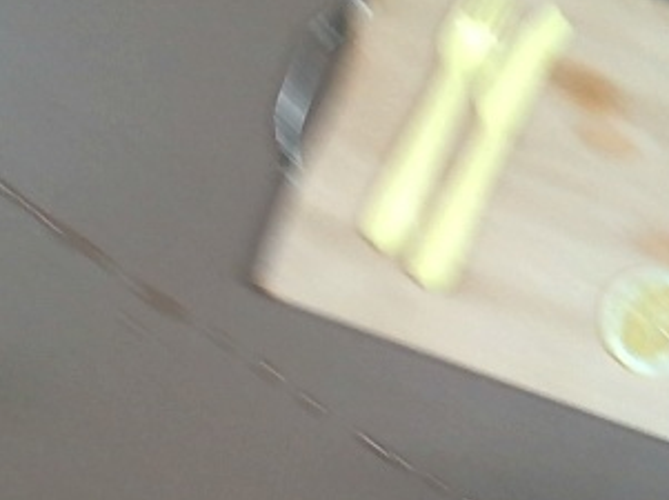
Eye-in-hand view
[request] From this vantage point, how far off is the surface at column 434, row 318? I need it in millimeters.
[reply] 490 mm
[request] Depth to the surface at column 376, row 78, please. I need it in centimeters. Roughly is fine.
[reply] 49 cm
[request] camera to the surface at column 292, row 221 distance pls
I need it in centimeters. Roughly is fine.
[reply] 48 cm
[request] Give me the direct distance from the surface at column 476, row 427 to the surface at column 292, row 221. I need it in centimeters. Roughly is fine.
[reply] 16 cm
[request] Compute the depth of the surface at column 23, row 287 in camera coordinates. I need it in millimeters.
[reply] 466 mm
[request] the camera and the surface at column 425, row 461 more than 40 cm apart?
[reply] yes
